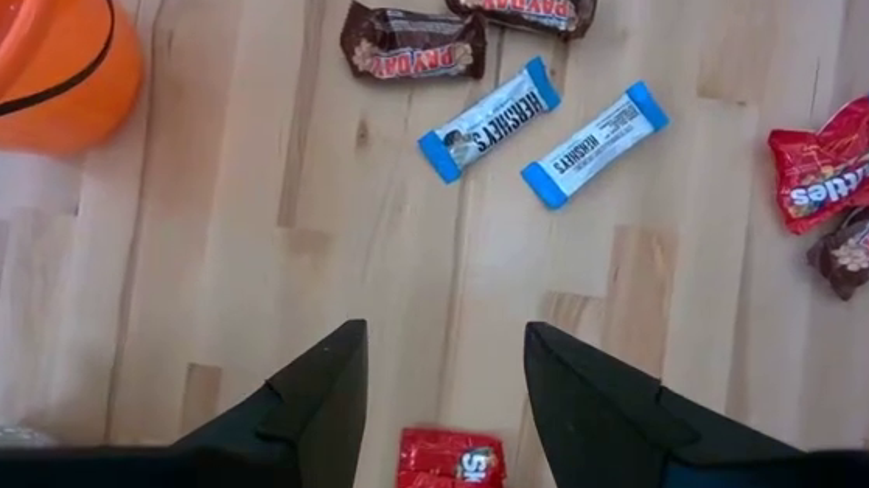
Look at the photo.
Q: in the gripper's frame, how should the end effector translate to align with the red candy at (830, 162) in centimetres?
Right: 25.6 cm, up: 0.4 cm
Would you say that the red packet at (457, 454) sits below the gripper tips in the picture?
Yes
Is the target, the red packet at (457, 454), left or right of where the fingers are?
Right
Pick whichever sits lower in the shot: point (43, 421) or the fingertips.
Point (43, 421)
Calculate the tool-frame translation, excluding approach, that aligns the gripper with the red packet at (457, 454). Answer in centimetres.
Right: 2.4 cm, down: 17.1 cm
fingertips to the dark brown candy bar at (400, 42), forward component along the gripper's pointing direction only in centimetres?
24.6 cm
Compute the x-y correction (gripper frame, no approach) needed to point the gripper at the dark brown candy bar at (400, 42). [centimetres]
Left: 1.2 cm, up: 7.3 cm
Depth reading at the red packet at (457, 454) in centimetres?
31.7 cm
